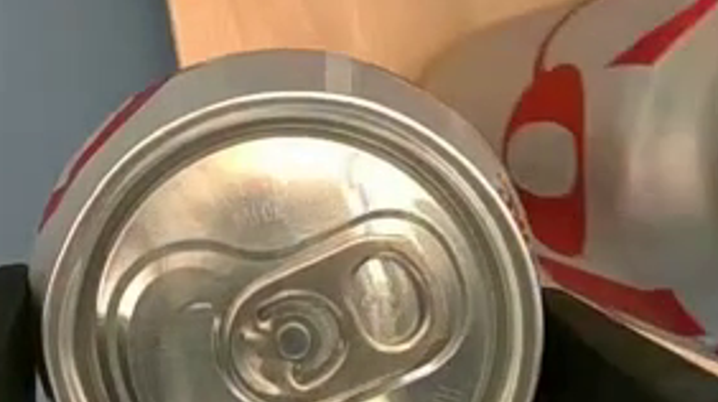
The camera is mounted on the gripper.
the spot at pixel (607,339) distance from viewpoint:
10 cm
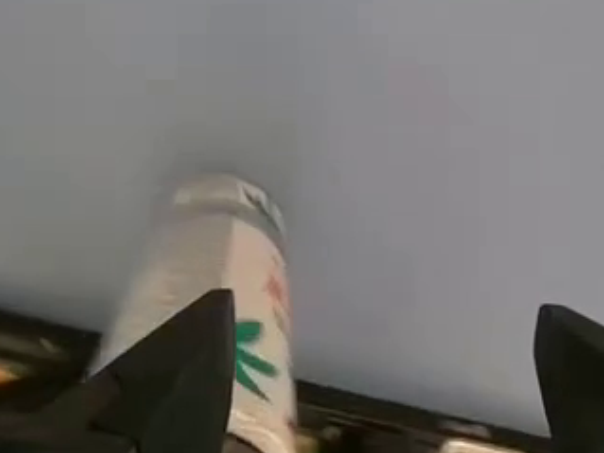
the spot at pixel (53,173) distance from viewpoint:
25 cm
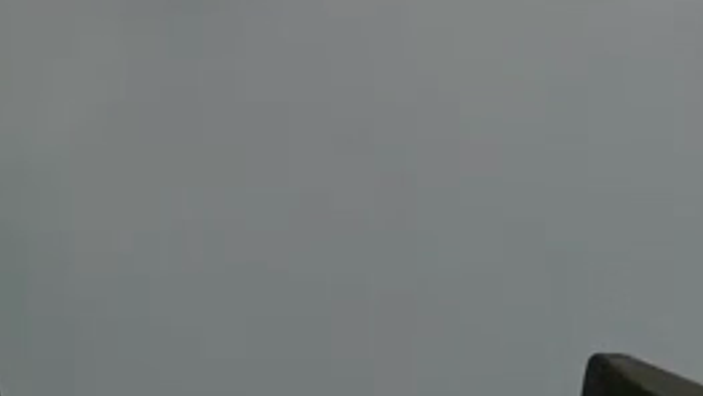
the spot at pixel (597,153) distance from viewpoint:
37 cm
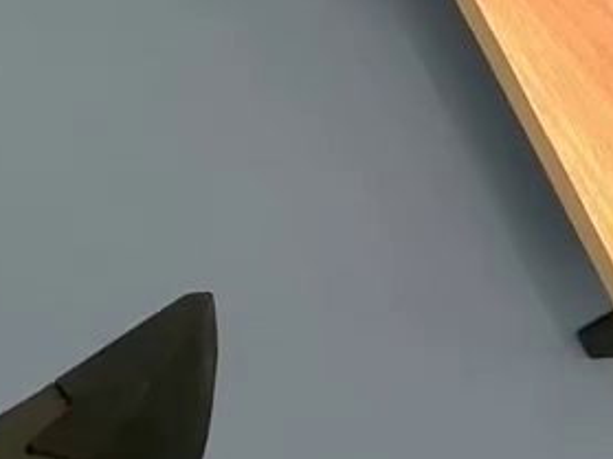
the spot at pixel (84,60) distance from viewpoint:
25 cm
